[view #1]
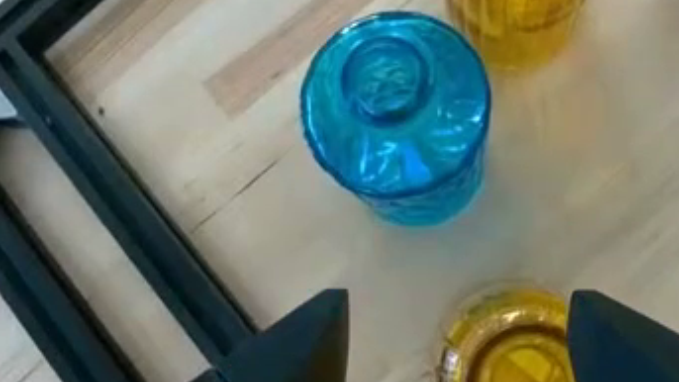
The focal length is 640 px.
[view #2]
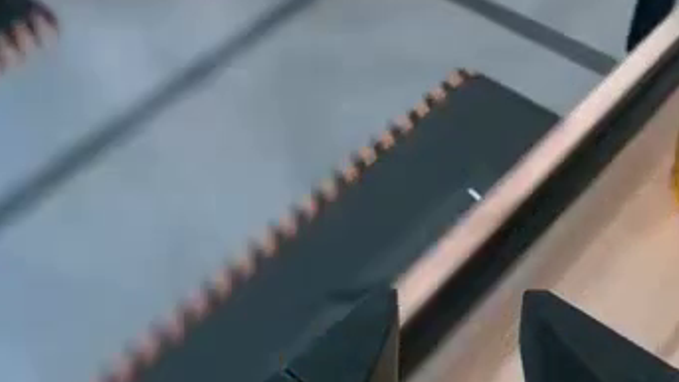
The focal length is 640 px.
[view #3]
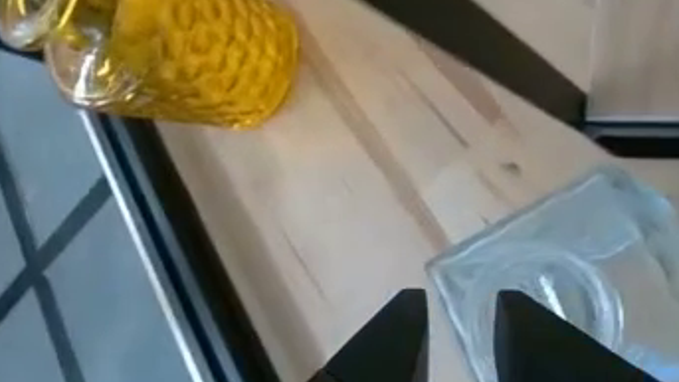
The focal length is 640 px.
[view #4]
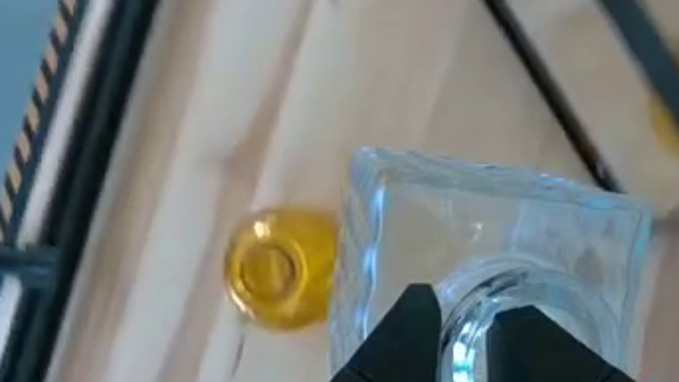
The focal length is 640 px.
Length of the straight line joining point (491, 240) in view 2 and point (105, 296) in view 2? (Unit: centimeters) 125.4
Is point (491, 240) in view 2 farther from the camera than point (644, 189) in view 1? yes
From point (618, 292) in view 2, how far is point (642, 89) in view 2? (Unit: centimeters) 15.4
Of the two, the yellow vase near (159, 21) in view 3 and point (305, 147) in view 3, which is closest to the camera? yellow vase near (159, 21) in view 3
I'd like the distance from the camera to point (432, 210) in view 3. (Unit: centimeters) 23.6
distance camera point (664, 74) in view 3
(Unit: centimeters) 15.1
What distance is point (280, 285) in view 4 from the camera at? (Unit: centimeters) 28.6
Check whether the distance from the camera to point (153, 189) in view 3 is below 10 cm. no
